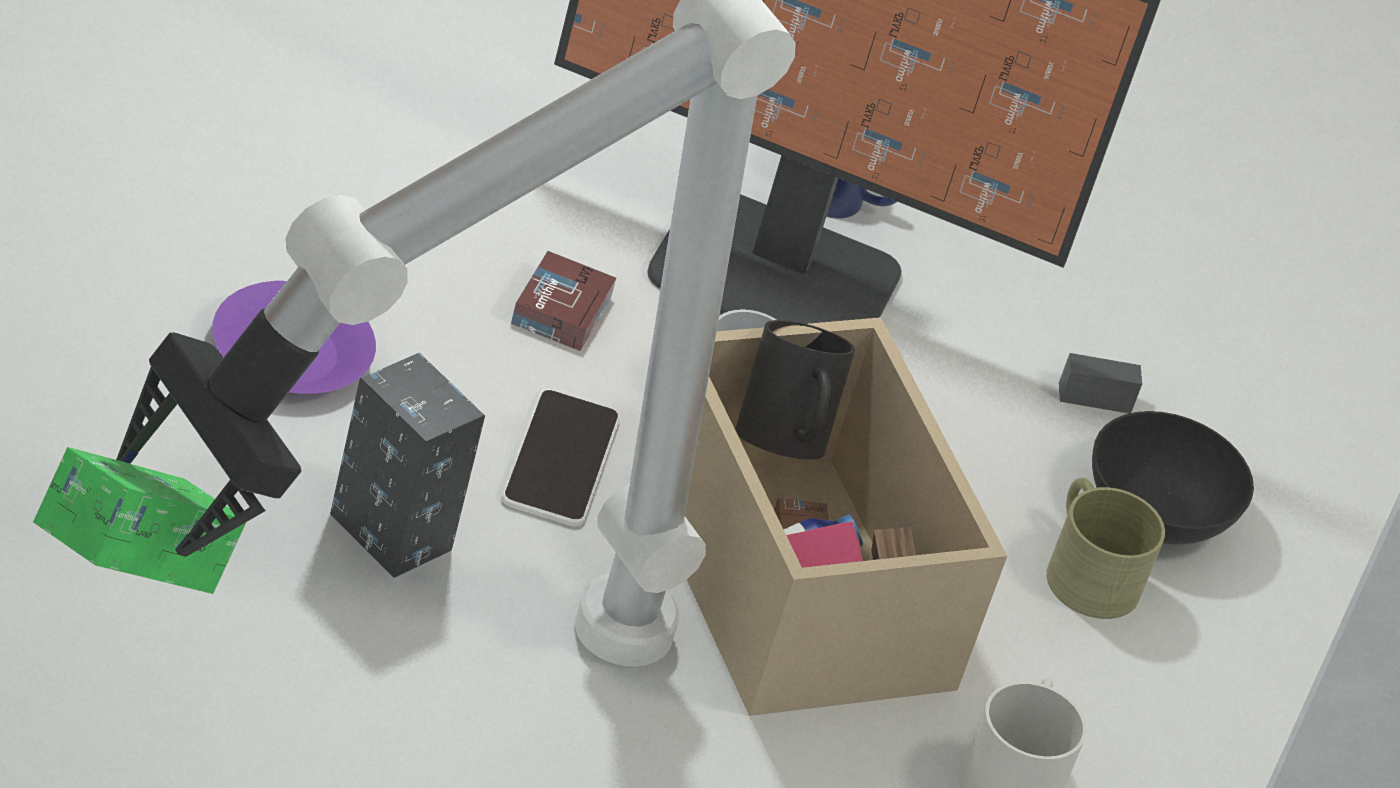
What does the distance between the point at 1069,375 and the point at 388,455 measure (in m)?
0.736

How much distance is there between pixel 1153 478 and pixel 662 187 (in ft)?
1.854

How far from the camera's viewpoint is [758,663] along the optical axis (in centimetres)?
369.2

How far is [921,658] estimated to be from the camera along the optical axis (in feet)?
12.291

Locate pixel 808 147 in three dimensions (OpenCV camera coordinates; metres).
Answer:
(0.102, -0.231, 4.044)

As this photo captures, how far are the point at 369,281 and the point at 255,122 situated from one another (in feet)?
3.239

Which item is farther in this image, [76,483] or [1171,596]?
[1171,596]

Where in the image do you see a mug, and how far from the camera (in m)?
(1104, 551), 3.851 m

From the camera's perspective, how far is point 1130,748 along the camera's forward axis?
3.791 meters

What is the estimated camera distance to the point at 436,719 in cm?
364.0

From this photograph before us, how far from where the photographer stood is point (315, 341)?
10.603ft

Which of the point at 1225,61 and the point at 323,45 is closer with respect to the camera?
the point at 323,45

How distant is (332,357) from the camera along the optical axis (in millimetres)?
3932

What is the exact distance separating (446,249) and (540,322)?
13.5 cm

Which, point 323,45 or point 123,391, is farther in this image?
point 323,45

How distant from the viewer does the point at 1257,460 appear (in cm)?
410.9

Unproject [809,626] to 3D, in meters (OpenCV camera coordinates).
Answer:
(0.093, 0.197, 3.660)

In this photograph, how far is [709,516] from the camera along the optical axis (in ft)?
12.353
